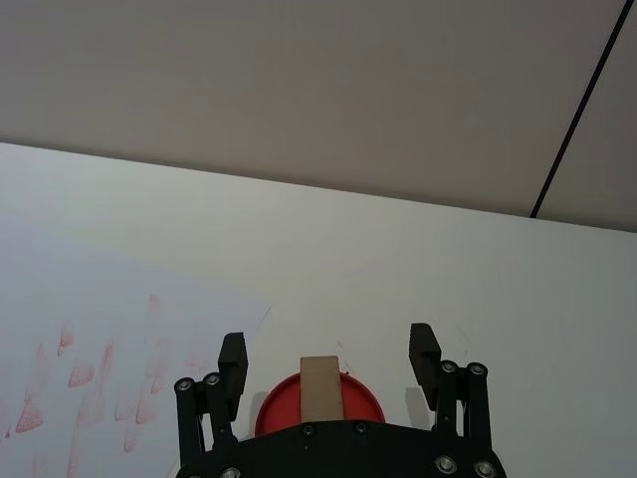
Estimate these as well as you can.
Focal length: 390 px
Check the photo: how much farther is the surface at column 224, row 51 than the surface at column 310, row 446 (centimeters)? about 20.6 cm
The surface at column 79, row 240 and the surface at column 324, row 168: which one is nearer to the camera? the surface at column 79, row 240
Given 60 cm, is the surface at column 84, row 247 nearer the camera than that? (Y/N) Y
